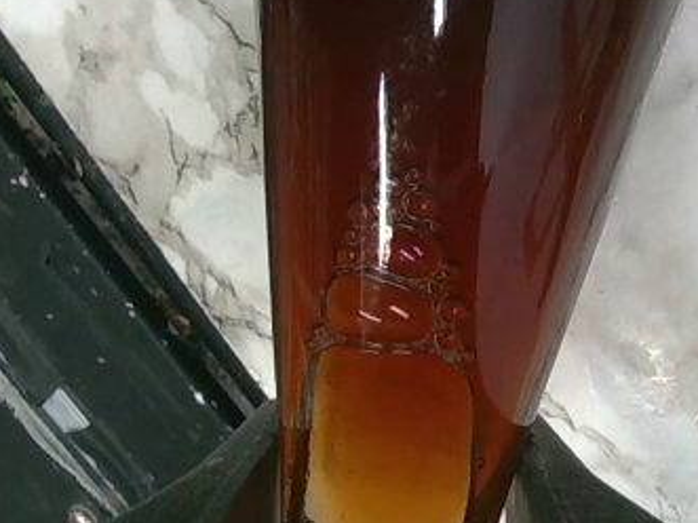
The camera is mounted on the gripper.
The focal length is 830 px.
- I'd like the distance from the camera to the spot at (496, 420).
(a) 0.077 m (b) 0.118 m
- b
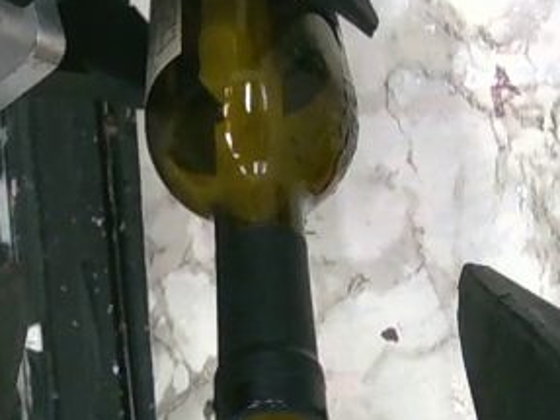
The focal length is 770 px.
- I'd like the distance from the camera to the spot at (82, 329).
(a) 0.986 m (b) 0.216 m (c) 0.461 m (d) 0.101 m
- c
